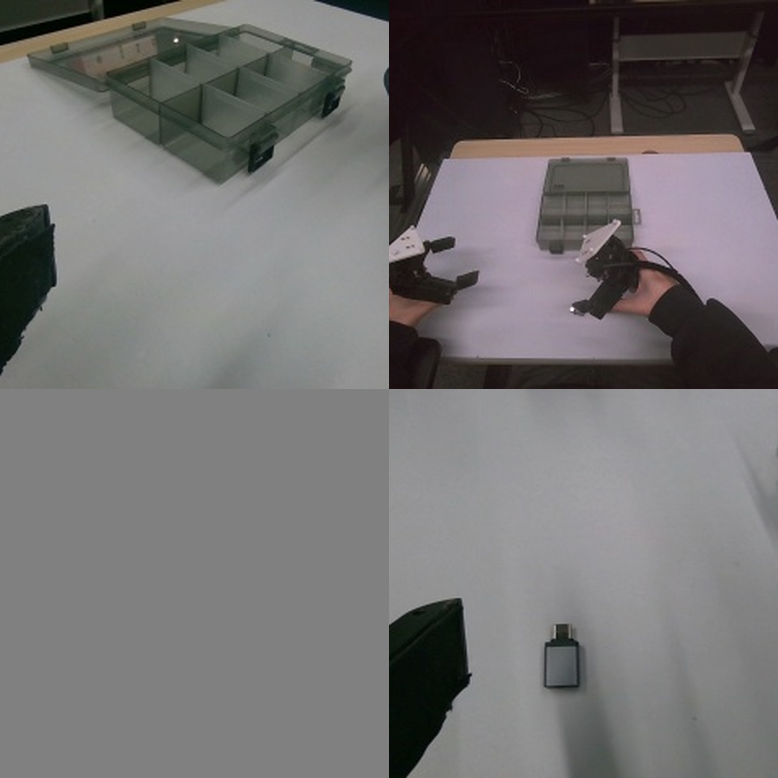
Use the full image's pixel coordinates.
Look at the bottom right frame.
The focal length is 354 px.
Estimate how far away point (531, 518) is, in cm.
18.0
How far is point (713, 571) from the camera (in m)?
0.166
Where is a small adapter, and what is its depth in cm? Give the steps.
Pixel: (561, 660)
Edges: (561, 624), (561, 686)
Size in the image = 686 - 624 = 62 px
Real size ≈ 2.6 cm
Depth = focal length × real size / size in the image = 354 × 2.6 / 62 = 14.8 cm
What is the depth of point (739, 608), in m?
0.159
